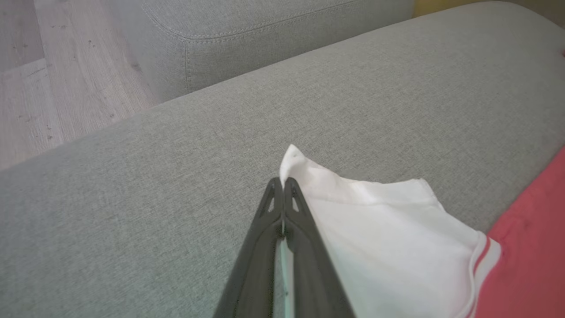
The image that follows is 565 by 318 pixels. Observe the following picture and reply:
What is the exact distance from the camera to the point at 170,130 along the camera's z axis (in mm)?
184

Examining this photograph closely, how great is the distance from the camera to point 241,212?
152 mm

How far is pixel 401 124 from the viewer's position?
0.199 metres

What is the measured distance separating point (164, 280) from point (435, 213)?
19.1cm

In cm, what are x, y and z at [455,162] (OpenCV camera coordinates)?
(15.2, -0.5, 18.5)

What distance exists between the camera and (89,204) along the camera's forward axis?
14.8 cm

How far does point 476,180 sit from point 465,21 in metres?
0.314

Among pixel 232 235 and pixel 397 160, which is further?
pixel 397 160

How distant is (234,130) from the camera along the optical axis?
185 mm

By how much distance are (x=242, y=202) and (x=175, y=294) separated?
0.068 metres

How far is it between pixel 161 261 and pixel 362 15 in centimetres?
48.9

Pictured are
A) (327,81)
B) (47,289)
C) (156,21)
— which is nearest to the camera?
(47,289)

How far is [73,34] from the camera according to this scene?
716mm

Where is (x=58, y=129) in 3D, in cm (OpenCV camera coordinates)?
(-61.9, -10.8, 56.6)

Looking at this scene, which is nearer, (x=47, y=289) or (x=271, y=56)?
(x=47, y=289)

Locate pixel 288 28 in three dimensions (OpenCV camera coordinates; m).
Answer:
(0.009, -0.217, 0.331)

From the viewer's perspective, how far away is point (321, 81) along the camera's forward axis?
22.5 cm

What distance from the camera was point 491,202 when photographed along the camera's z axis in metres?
0.173

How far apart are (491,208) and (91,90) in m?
0.926

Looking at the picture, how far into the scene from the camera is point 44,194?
150 millimetres

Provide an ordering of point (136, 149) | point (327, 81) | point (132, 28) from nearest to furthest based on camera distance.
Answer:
point (136, 149) → point (327, 81) → point (132, 28)

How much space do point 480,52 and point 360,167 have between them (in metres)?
0.276

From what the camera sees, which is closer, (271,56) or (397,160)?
(397,160)
